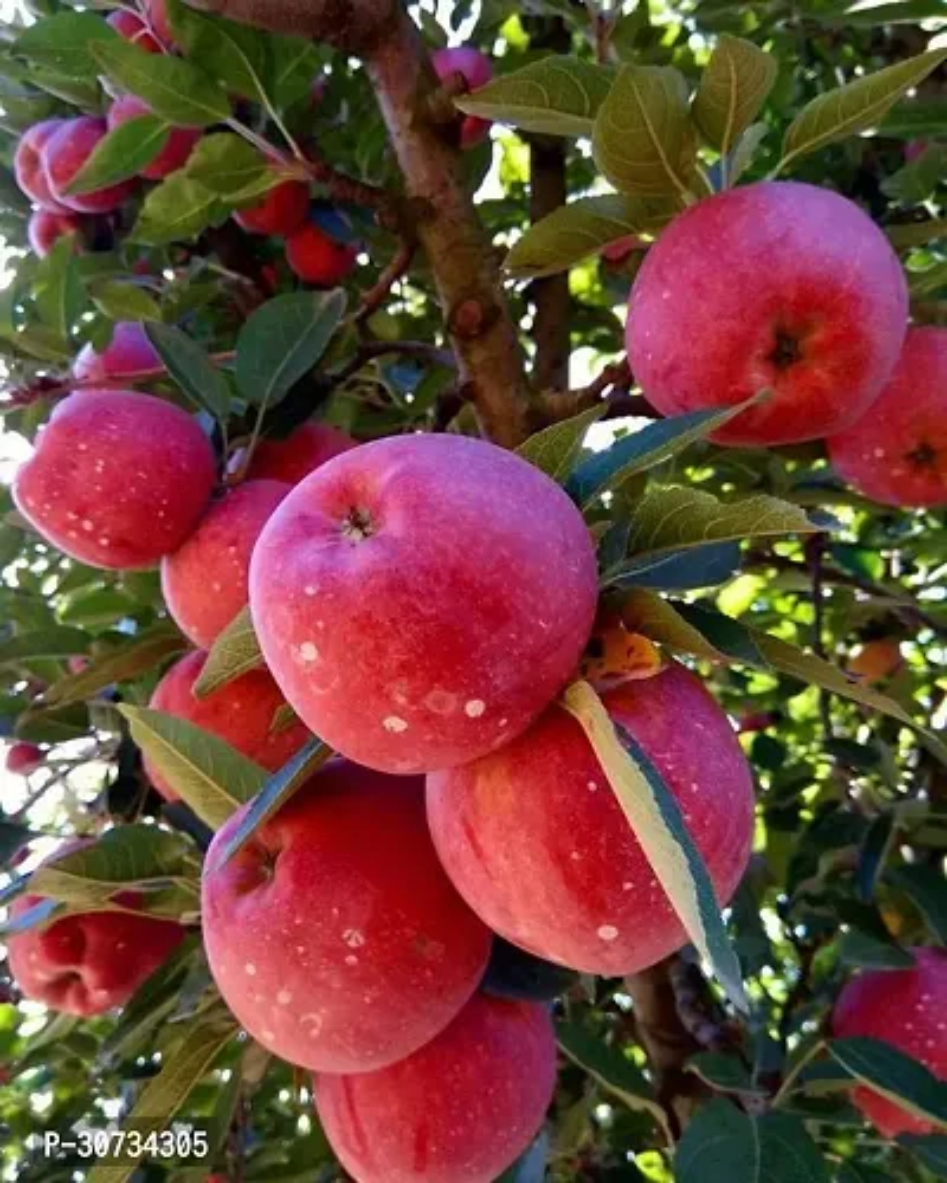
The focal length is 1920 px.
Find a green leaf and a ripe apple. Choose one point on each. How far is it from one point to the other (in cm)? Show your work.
Green leaf: at (659, 834), depth: about 41.2 cm
Ripe apple: at (422, 599), depth: about 43.1 cm
Difference across the image: about 7.2 cm
Depth difference = 43.1 - 41.2 = 1.9 cm
Distance = sqrt(difference across the image^2 + depth difference^2) = sqrt(7.2^2 + 1.9^2) = 7.4 cm
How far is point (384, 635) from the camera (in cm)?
42.9
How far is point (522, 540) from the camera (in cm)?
44.1
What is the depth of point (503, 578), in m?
0.436
